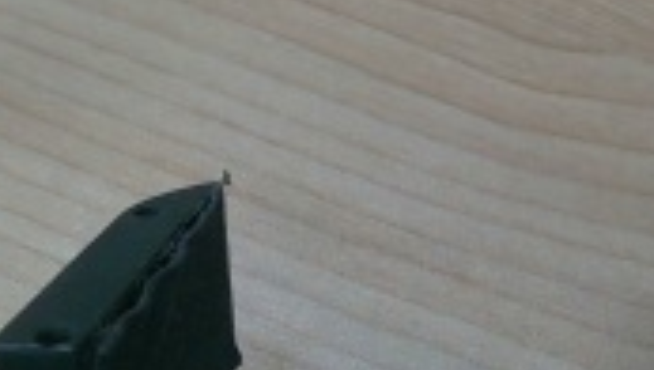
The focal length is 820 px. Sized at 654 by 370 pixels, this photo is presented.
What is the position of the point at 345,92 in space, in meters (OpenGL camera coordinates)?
(0.004, 0.015, -0.137)

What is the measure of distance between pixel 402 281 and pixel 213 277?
1.54 inches

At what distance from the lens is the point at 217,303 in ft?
0.291

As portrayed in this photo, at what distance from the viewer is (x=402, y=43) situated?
0.466 ft

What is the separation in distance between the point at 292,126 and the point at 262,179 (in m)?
0.011

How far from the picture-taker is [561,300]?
0.379 feet

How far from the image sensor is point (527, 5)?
0.475 ft

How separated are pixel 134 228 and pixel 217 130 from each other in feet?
0.178

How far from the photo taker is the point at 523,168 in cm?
12.8

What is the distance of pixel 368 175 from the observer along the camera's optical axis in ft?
0.423

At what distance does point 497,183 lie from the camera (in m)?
0.127

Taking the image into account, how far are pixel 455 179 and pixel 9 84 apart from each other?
0.075 m

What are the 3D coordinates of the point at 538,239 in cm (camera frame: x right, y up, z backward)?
(3.2, -0.8, -12.1)

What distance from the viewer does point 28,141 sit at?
0.136m

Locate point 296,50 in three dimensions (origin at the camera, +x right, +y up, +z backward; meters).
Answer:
(-0.005, 0.023, -0.142)

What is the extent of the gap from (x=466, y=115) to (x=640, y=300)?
41 millimetres

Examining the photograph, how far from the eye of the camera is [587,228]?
0.121 metres

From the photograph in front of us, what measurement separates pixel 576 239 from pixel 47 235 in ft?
0.257
